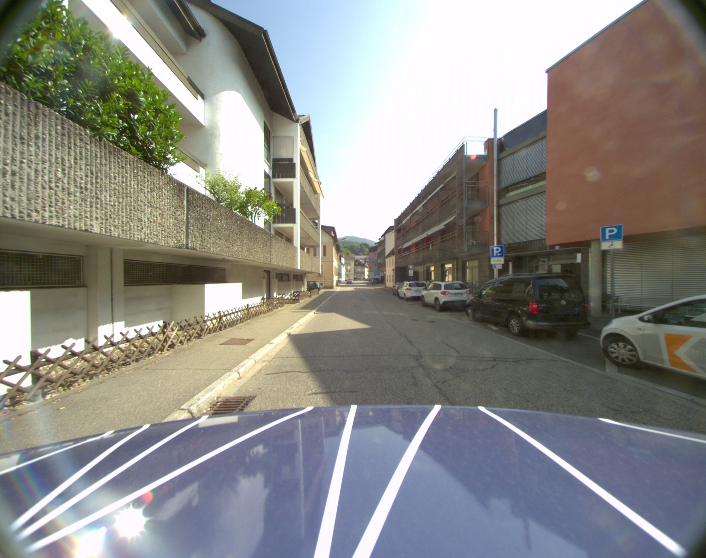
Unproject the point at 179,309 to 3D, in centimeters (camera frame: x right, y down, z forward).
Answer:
(-488, 77, 691)

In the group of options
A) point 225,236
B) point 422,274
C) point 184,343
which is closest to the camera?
point 184,343

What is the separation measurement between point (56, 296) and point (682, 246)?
703 inches

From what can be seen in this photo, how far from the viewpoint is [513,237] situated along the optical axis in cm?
1492

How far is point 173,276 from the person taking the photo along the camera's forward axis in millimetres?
7231

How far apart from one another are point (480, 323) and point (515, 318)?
2542 millimetres

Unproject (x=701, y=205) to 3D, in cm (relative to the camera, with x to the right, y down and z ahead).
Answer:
(978, -214, 698)

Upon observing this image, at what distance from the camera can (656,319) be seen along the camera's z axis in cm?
407

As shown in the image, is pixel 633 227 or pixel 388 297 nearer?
pixel 633 227

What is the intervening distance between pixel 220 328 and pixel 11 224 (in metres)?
5.65

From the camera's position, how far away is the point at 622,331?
180 inches

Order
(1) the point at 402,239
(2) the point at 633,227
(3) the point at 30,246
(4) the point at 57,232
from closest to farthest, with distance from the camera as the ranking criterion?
1. (4) the point at 57,232
2. (3) the point at 30,246
3. (2) the point at 633,227
4. (1) the point at 402,239

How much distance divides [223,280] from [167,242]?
18.9 ft

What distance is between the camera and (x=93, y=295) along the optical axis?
4.78 metres

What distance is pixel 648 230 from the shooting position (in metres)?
7.95

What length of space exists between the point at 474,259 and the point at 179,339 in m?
17.8

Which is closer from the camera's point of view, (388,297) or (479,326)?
(479,326)

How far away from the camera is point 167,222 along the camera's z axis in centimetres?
464

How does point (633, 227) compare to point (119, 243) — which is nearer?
point (119, 243)

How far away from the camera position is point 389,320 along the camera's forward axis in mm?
10031

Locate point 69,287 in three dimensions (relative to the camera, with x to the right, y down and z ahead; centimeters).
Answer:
(-533, 10, 464)

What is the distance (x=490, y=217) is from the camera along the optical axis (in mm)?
15896

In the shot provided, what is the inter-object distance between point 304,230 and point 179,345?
1244cm
